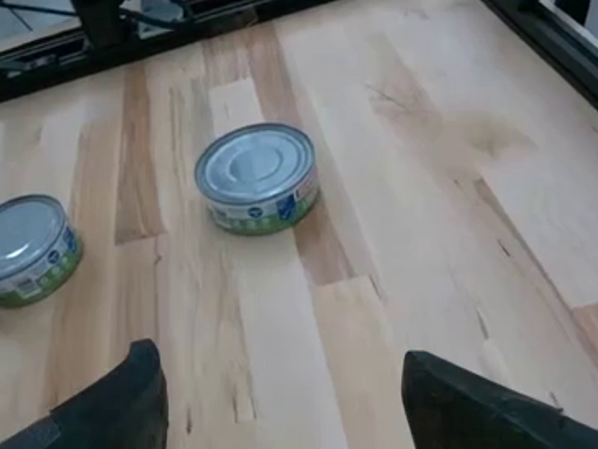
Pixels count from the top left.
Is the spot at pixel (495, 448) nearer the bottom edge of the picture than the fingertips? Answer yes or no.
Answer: yes
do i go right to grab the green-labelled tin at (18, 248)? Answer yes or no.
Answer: no
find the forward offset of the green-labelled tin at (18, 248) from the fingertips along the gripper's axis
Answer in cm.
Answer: 26.6 cm
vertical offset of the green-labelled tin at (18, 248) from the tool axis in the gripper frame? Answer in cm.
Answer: 5.6 cm down
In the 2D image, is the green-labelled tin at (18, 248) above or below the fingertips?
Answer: above
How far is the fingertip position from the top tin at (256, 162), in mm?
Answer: 284 mm
